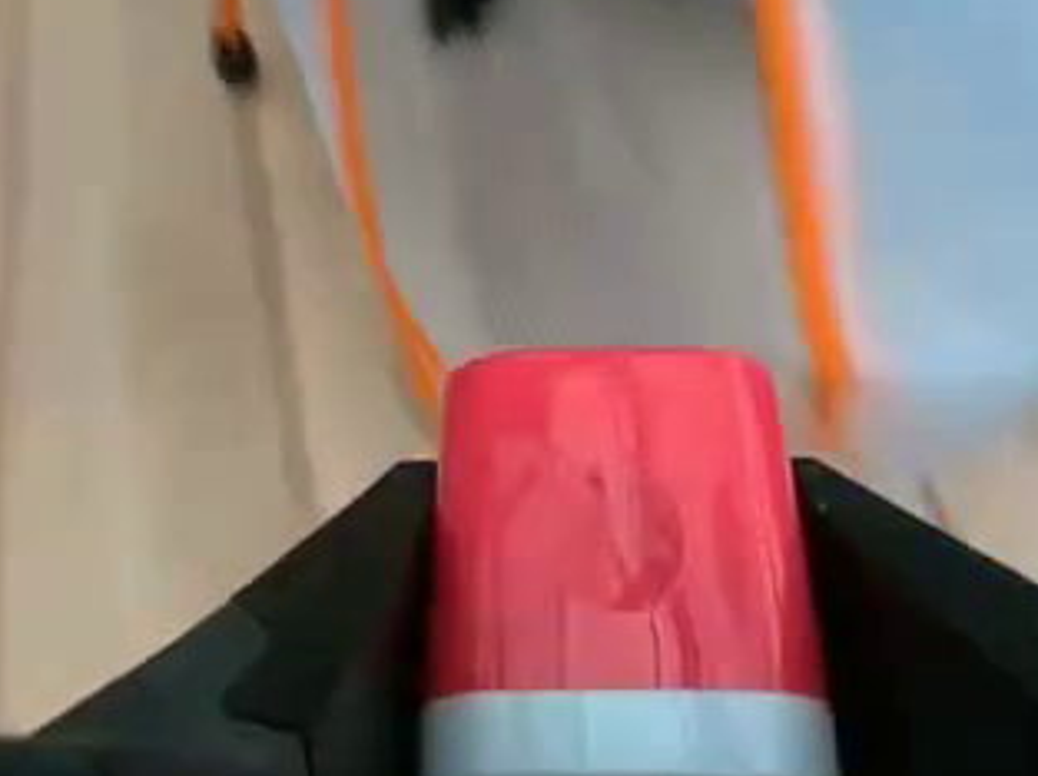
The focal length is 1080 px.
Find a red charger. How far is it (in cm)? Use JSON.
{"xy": [628, 708], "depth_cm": 7.8}
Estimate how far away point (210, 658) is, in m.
0.07
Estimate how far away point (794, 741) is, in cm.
7.8
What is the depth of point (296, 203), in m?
0.30
